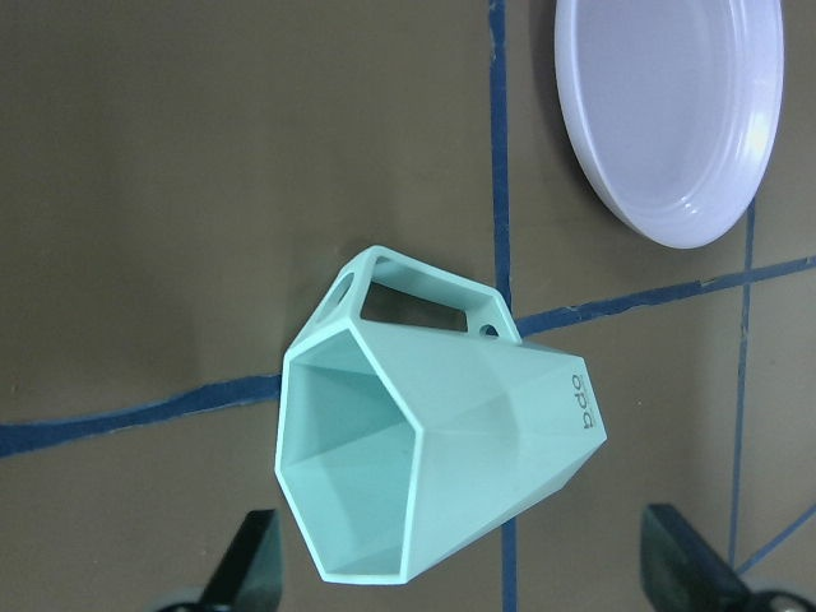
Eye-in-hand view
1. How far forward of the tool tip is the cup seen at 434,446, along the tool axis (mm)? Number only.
6
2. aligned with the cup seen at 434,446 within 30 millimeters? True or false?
true
